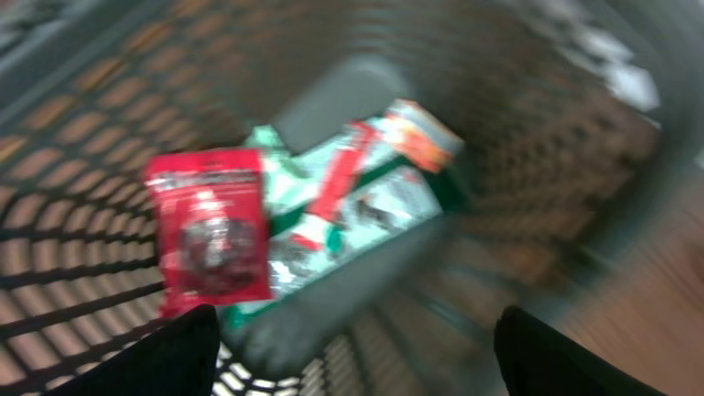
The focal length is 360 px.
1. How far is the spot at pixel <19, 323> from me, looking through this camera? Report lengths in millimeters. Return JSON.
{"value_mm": 224}
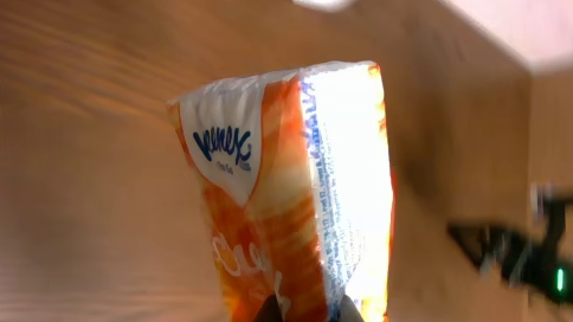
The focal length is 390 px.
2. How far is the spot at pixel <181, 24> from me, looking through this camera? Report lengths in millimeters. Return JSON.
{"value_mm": 416}
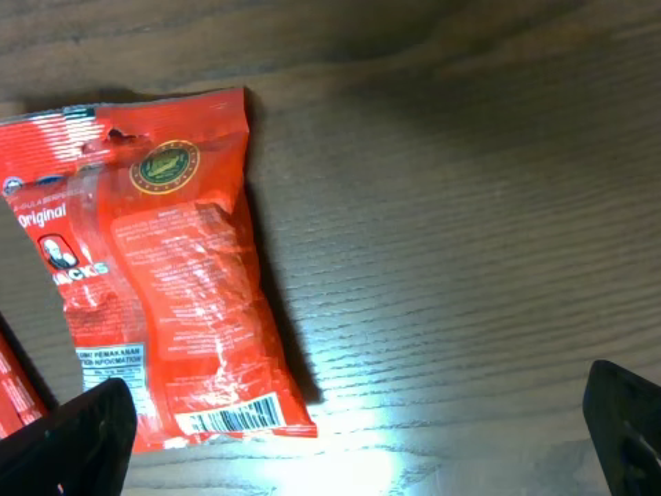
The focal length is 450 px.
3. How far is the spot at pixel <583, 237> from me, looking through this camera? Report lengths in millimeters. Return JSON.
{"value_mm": 199}
